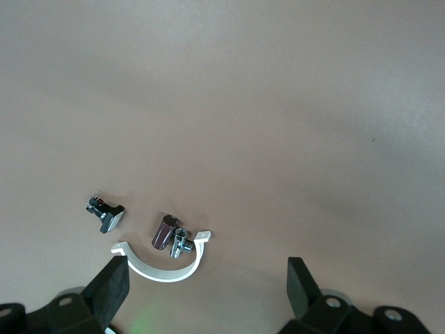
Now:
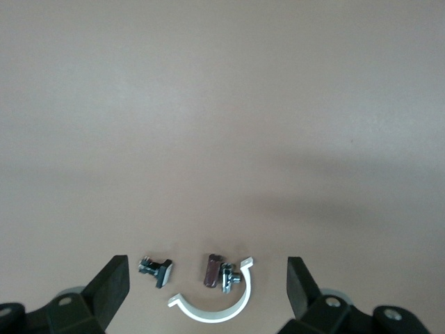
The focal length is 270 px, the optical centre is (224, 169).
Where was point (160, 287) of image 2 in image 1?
[104, 232]
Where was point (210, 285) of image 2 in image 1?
[157, 247]
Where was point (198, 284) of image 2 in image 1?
[147, 240]
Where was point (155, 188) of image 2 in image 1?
[119, 124]
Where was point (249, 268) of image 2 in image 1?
[204, 243]
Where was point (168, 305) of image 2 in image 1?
[111, 250]
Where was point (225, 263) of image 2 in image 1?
[180, 228]
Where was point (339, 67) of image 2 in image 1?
[400, 35]
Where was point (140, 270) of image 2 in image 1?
[87, 208]
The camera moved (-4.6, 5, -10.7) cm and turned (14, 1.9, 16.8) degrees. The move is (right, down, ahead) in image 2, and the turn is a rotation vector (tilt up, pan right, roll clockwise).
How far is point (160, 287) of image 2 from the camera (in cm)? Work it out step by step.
In image 1: (104, 232)
Lens distortion: small
Corrected for the turn = (104, 232) rotated by (-14, -1.9, -16.8) degrees = (116, 347)
Disparity in y = 347 - 287 = 60 px
Pixels from centre = 347 - 169 = 178 px
Depth = (focal length · move down - pixels from centre · move ahead) / disparity = (270 · 5 - 178 · (-10.7)) / 60 = (1350 - (-1904.6)) / 60 = 3254.6 / 60 = 54.2 cm
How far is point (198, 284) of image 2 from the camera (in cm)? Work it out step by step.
In image 1: (147, 240)
Lens distortion: small
Corrected for the turn = (147, 240) rotated by (-14, -1.9, -16.8) degrees = (165, 341)
Disparity in y = 341 - 284 = 57 px
Pixels from centre = 341 - 169 = 172 px
Depth = (focal length · move down - pixels from centre · move ahead) / disparity = (270 · 5 - 172 · (-10.7)) / 57 = (1350 - (-1840.4)) / 57 = 3190.4 / 57 = 56.0 cm
